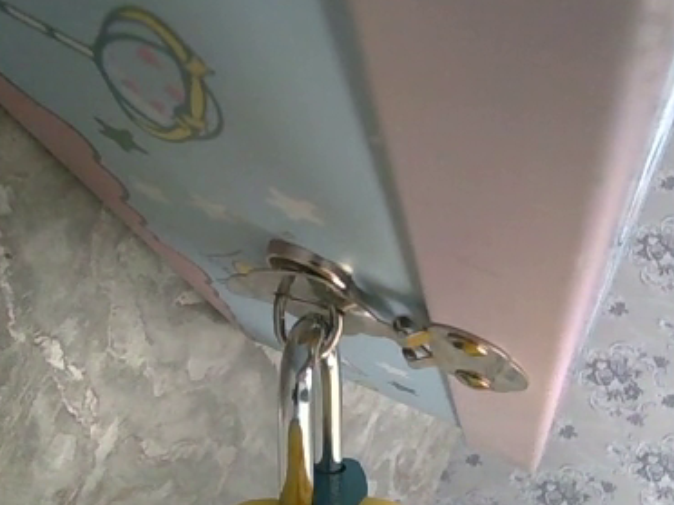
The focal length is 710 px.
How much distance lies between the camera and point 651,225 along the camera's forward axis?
62.0 cm

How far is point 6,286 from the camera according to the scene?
0.11 m

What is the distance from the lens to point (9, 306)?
4.45 inches

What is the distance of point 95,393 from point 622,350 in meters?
0.55

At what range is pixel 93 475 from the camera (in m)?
0.15

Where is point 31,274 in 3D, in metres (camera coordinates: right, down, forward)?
(-0.051, 0.004, 0.115)

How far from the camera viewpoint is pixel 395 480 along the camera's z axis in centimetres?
44.1

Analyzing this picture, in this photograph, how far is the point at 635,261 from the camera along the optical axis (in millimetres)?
619

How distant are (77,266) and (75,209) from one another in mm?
12

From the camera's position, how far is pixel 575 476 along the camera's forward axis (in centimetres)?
60.6

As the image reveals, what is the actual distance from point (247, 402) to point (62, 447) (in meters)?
0.08

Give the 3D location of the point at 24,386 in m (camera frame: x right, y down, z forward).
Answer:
(-0.056, 0.024, 0.122)

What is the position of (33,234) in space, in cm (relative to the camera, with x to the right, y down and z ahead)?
(-4.9, -0.3, 11.3)

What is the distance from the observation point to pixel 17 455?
0.13 metres

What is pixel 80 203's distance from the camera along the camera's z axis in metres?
0.12
